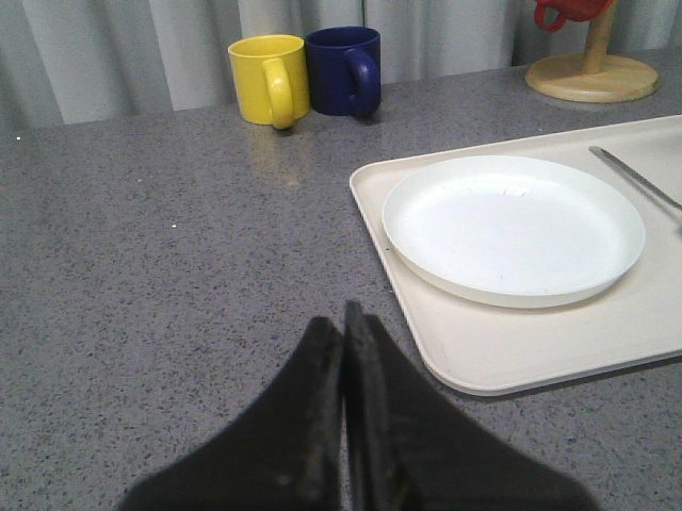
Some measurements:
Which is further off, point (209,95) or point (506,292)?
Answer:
Point (209,95) is the more distant one.
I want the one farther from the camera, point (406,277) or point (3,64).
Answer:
Point (3,64) is the farther one.
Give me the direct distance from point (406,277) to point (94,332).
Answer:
The distance is about 21.5 cm.
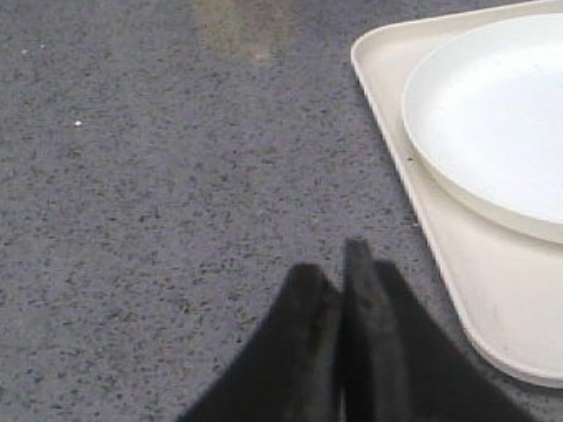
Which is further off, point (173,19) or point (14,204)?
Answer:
Point (173,19) is the more distant one.
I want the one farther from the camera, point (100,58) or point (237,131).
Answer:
Point (100,58) is the farther one.
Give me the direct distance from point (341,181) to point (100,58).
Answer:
The distance is about 20.3 cm.
